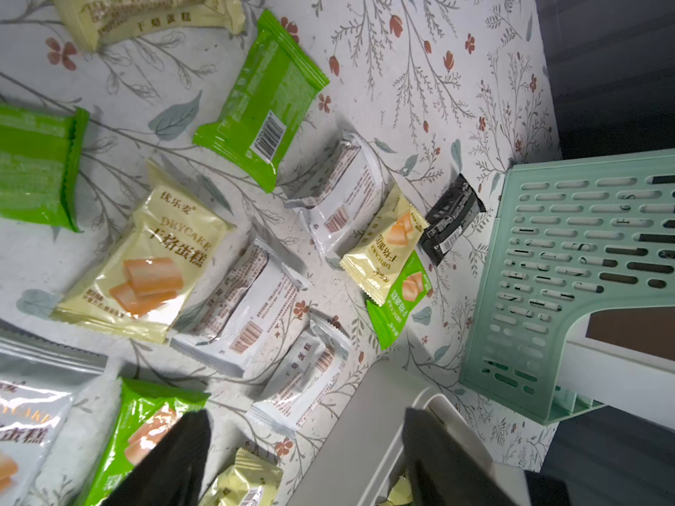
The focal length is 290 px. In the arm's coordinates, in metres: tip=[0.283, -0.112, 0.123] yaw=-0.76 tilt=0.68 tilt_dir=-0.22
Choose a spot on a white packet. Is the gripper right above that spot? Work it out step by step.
White packet: at (309, 369)
Spot straight below the gripper: (210, 331)
Error right in the picture ≈ 0.068 m
Error up in the picture ≈ -0.041 m
Picture right, in the arm's axes = (cos(yaw), sin(yaw)) = (cos(-0.76), sin(-0.76)) = (0.725, -0.689)
Picture up, in the arm's axes = (-sin(yaw), cos(yaw)) = (0.689, 0.725)
Move = error right × picture right + error up × picture up = 0.068 × (0.725, -0.689) + (-0.041) × (0.689, 0.725) = (0.021, -0.077) m
Target = tip + move = (0.283, -0.112) + (0.021, -0.077) = (0.304, -0.189) m
Distance to move = √(0.021² + (-0.077)²) = 0.080 m
Lined up (within 0.02 m)? 0.080 ≥ 0.02, so no
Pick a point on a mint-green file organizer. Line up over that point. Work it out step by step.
Mint-green file organizer: at (605, 235)
Spot straight below the gripper: (210, 331)
Error right in the picture ≈ 0.354 m
Error up in the picture ≈ 0.044 m
Picture right, in the arm's axes = (cos(yaw), sin(yaw)) = (cos(-0.76), sin(-0.76)) = (0.725, -0.689)
Picture up, in the arm's axes = (-sin(yaw), cos(yaw)) = (0.689, 0.725)
Move = error right × picture right + error up × picture up = 0.354 × (0.725, -0.689) + 0.044 × (0.689, 0.725) = (0.287, -0.212) m
Target = tip + move = (0.283, -0.112) + (0.287, -0.212) = (0.570, -0.324) m
Distance to move = √(0.287² + (-0.212)²) = 0.357 m
Lined up before the move (within 0.02 m)? 0.357 ≥ 0.02, so no
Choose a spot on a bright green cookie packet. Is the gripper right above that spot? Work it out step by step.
Bright green cookie packet: at (411, 286)
Spot straight below the gripper: (210, 331)
Error right in the picture ≈ 0.183 m
Error up in the picture ≈ 0.002 m
Picture right, in the arm's axes = (cos(yaw), sin(yaw)) = (cos(-0.76), sin(-0.76)) = (0.725, -0.689)
Picture up, in the arm's axes = (-sin(yaw), cos(yaw)) = (0.689, 0.725)
Move = error right × picture right + error up × picture up = 0.183 × (0.725, -0.689) + 0.002 × (0.689, 0.725) = (0.134, -0.125) m
Target = tip + move = (0.283, -0.112) + (0.134, -0.125) = (0.417, -0.237) m
Distance to move = √(0.134² + (-0.125)²) = 0.183 m
Lined up (within 0.02 m)? 0.183 ≥ 0.02, so no
